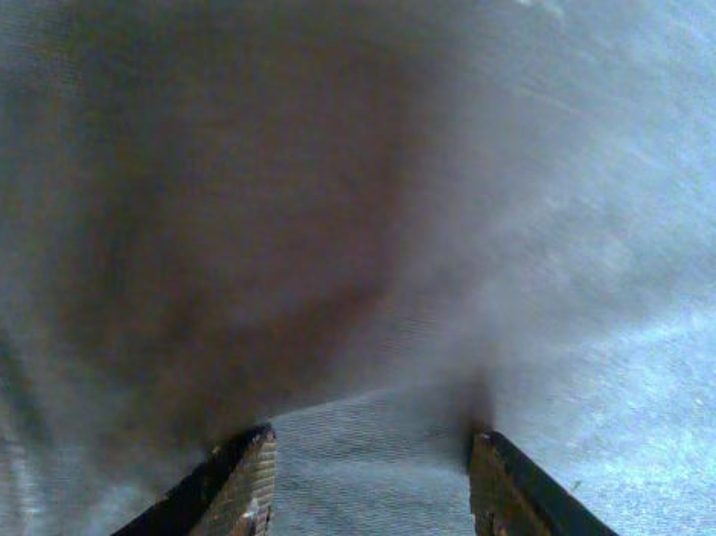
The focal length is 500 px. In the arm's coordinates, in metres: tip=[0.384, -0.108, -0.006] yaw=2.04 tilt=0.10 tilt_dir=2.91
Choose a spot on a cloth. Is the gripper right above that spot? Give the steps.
Cloth: at (261, 210)
Going straight down, the gripper lands at: (371, 442)
Error right in the image ≈ -0.018 m
Error up in the image ≈ 0.047 m
Image right, in the arm's axes = (cos(yaw), sin(yaw)) = (cos(2.04), sin(2.04)) = (-0.452, 0.892)
Image up, in the arm's axes = (-sin(yaw), cos(yaw)) = (-0.892, -0.452)
Move = error right × image right + error up × image up = -0.018 × (-0.452, 0.892) + 0.047 × (-0.892, -0.452) = (-0.034, -0.037) m
Target = tip + move = (0.384, -0.108) + (-0.034, -0.037) = (0.350, -0.145) m
Distance to move = √((-0.034)² + (-0.037)²) = 0.050 m
Lined up (within 0.02 m)? 0.050 ≥ 0.02, so no
